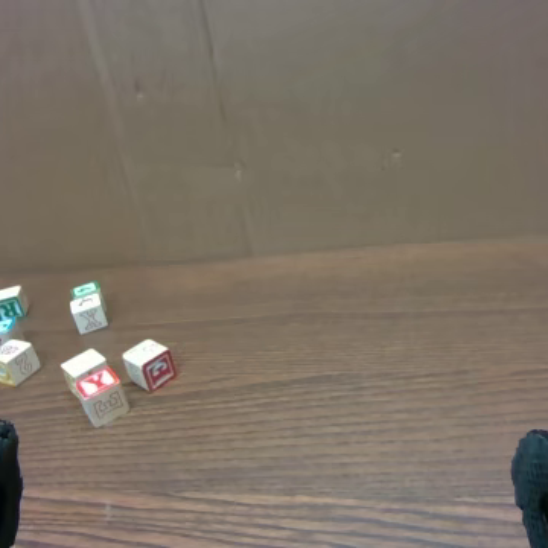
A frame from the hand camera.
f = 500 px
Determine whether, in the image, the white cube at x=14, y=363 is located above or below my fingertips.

Above.

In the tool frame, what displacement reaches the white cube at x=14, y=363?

Left: 9.8in, down: 7.7in, forward: 12.1in.

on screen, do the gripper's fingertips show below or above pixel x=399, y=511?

Above.

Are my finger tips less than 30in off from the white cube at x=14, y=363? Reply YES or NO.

YES.

